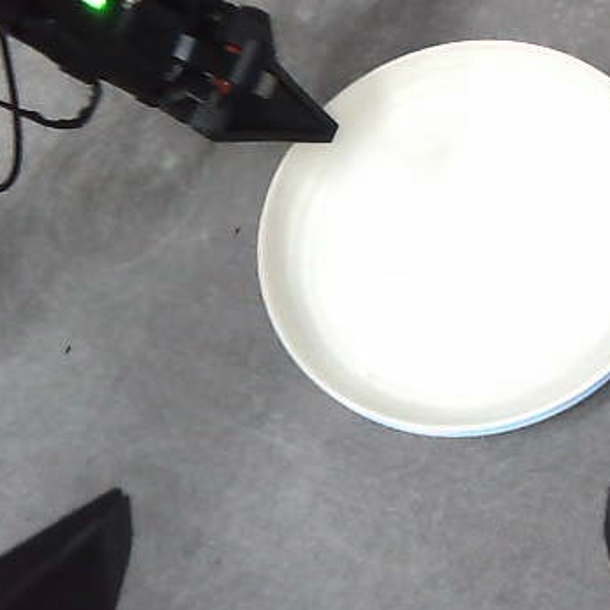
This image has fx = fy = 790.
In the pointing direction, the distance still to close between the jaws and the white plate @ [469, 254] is 29.4 cm.
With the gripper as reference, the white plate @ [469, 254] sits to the right.
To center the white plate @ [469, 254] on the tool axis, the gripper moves 5.3 cm right and 4.5 cm down.
